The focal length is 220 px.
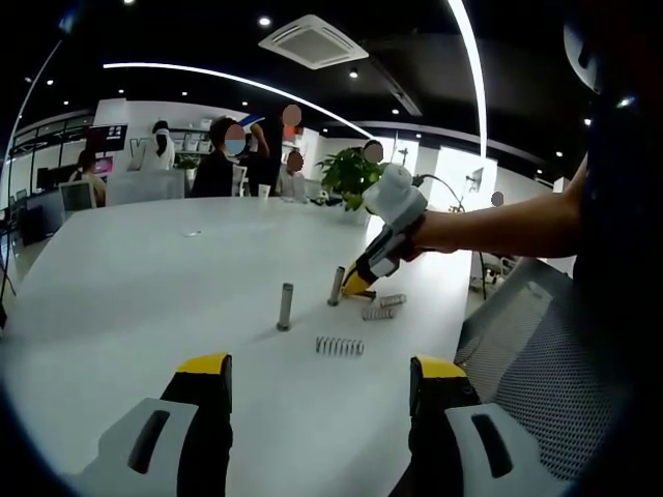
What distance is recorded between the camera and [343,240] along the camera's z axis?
2.208 feet

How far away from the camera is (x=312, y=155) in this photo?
19.190 feet

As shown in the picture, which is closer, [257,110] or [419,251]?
[419,251]

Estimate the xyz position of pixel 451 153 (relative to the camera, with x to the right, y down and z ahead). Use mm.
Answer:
(2837, -2384, 4065)

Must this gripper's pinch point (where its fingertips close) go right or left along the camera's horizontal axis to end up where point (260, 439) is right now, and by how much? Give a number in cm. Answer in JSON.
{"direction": "left", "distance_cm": 5.4}

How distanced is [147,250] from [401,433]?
1.708ft

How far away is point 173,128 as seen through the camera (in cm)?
333.1

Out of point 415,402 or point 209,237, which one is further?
point 209,237

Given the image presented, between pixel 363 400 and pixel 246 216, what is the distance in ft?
2.38

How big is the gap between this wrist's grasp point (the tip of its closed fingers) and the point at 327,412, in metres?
0.08

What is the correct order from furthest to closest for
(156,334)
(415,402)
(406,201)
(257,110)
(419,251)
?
(257,110)
(419,251)
(406,201)
(156,334)
(415,402)

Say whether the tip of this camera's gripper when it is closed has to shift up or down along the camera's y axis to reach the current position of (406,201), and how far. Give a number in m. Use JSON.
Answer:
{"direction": "up", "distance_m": 0.130}

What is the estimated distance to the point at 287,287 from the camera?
0.23 m

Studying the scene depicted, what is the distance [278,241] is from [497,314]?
0.51 m

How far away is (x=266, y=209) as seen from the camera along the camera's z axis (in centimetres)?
96.4

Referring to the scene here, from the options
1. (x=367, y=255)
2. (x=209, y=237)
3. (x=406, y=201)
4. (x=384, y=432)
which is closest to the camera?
(x=384, y=432)

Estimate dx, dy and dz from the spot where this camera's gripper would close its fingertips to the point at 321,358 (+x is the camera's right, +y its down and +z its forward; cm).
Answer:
(-1.0, 4.9, 9.9)

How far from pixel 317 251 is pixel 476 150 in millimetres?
5194

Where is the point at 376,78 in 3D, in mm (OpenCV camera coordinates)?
(853, -3146, 2828)

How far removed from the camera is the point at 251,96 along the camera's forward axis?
155.31 inches

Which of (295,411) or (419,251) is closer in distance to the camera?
(295,411)

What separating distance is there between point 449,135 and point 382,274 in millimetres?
5200

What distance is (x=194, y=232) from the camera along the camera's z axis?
19.66 inches

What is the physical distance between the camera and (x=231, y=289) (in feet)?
0.99

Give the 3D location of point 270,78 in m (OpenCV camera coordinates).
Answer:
(-1.137, -3.567, 3.174)

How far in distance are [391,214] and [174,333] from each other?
0.984 feet

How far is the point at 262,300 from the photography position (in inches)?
11.61
